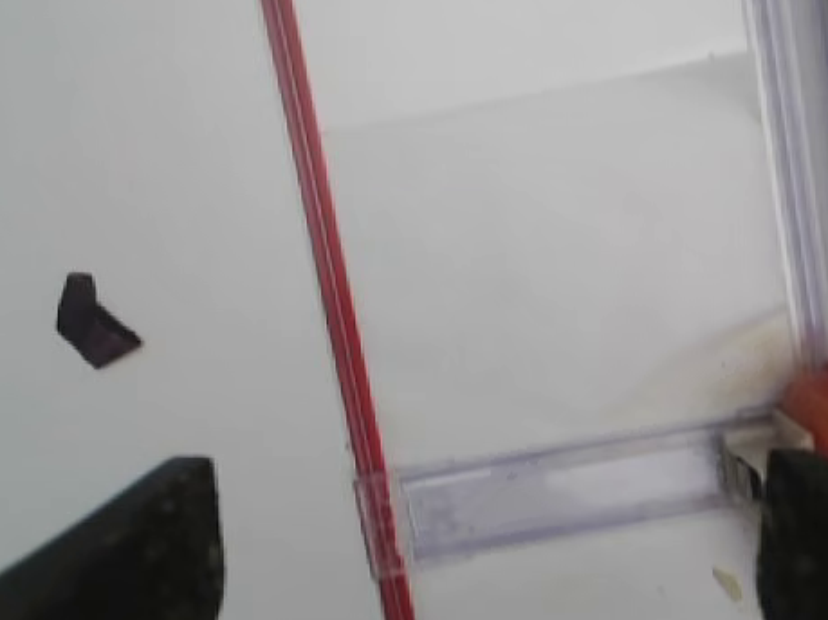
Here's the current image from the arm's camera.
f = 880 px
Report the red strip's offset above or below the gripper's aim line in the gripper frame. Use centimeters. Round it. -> 15 down
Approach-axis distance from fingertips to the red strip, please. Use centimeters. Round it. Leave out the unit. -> 17
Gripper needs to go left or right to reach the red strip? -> left
